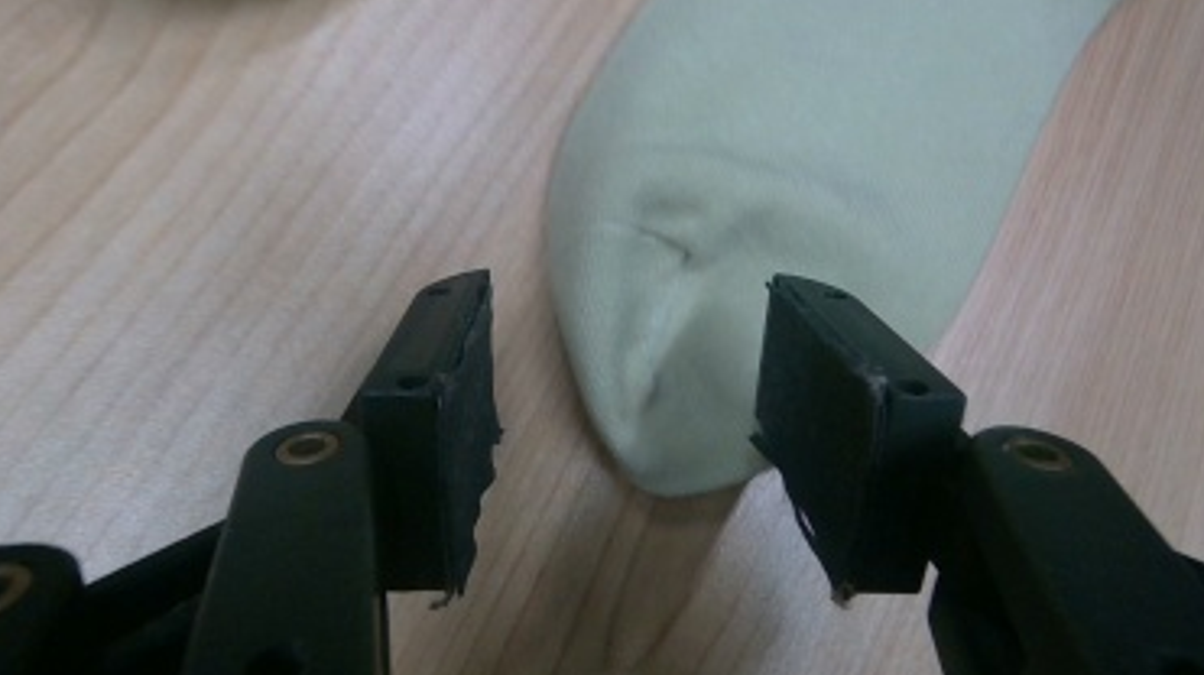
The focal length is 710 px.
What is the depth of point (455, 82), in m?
0.13
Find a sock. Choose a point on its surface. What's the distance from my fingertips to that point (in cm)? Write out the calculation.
Where the fingertips would meet: pixel (625, 355), depth ~ 11.4 cm
Sock: pixel (806, 124), depth ~ 12.7 cm
Ahead = object depth - fingertip depth = 12.7 - 11.4 = 1.3 cm
Right of the fingertips ~ 3.4 cm
Down from the fingertips ~ -4.1 cm
Total distance = sqrt(ahead**2 + right**2 + down**2) = sqrt(1.3**2 + 3.4**2 + (-4.1)**2) = 5.5 cm
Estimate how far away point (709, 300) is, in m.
0.12
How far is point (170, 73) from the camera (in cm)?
12.3
